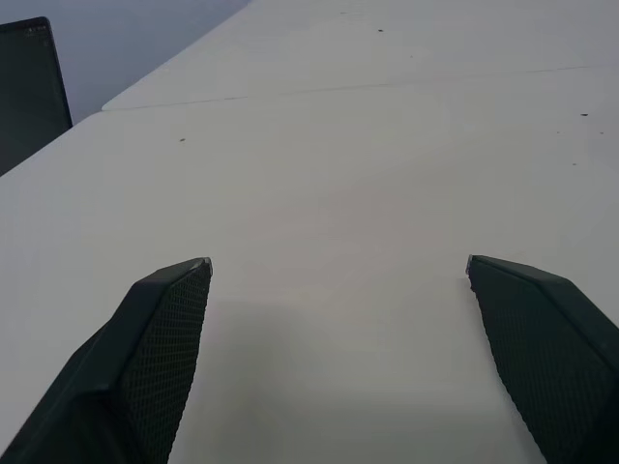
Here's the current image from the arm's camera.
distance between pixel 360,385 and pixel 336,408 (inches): 0.3
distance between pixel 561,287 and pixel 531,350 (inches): 0.5
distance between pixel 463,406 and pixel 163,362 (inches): 2.5
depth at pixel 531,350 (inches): 2.9
